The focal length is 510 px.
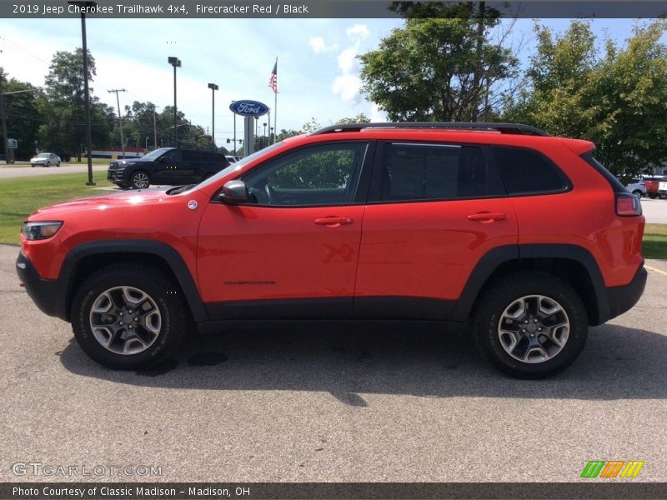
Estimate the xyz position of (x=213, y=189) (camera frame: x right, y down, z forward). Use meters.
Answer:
(-0.88, -0.45, 3.75)

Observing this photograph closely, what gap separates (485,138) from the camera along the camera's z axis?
3.87m

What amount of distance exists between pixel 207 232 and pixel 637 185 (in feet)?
115

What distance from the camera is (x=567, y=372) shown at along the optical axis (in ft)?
13.1

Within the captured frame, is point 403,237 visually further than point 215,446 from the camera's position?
Yes

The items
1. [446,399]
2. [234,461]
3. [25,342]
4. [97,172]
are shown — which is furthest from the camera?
[97,172]

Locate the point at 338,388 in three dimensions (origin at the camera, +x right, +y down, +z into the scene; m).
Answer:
(0.03, 0.99, 3.63)

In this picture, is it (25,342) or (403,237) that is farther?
(25,342)

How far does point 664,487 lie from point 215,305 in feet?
9.54

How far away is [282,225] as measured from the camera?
12.0ft

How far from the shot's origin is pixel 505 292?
375 cm

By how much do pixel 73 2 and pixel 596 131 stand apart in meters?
15.5

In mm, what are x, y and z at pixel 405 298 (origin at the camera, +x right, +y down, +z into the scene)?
(531, 359, 3748)

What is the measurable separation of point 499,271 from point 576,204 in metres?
0.73

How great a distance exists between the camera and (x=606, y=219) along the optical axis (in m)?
3.71

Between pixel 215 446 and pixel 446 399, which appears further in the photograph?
pixel 446 399

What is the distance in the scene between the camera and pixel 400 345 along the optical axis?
14.9ft

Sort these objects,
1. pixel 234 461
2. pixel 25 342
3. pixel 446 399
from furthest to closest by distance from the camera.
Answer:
pixel 25 342 > pixel 446 399 > pixel 234 461

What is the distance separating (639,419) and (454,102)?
27.9 feet

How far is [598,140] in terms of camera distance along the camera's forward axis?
9258 mm

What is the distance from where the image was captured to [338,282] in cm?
371

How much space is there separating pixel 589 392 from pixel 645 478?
1.06 meters

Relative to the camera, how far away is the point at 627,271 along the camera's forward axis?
149 inches
